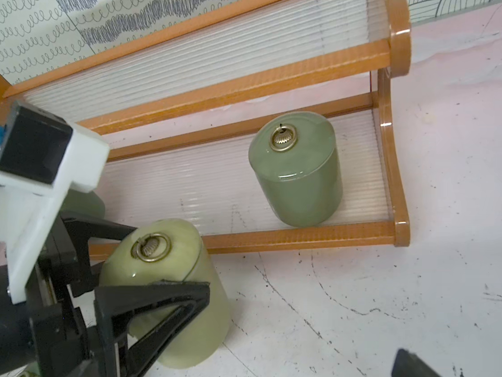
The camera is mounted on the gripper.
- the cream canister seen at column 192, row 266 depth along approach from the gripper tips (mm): 106
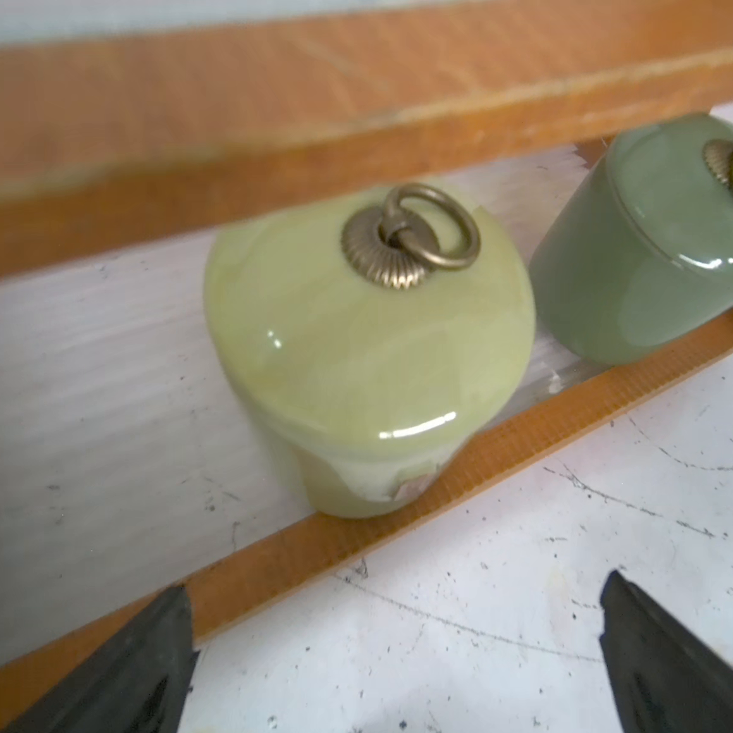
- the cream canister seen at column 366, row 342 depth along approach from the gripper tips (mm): 18
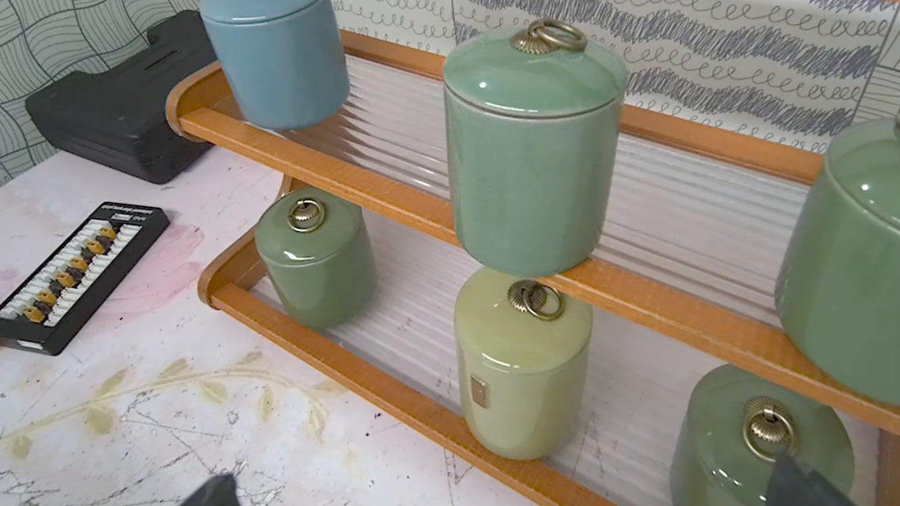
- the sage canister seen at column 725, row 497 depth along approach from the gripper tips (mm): 105
